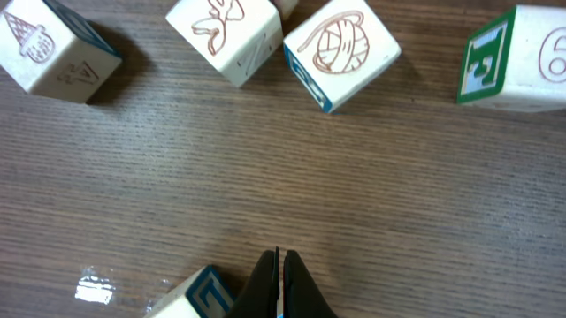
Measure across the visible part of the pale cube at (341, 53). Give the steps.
Physical size ~ 3.0 cm
Opposite edges: (312, 16), (366, 84)
Size in pixels = sqrt((366 - 312)**2 + (84 - 16)**2) = 87 px
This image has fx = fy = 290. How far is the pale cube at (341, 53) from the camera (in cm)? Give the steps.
Depth = focal length * physical size / size in pixels = 290 * 3.0 / 87 = 10.0 cm
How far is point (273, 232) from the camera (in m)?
0.134
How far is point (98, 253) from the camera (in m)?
0.142
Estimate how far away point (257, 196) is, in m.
0.134
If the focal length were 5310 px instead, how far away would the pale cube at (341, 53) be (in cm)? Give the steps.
Depth = focal length * physical size / size in pixels = 5310 * 3.0 / 87 = 183.1 cm
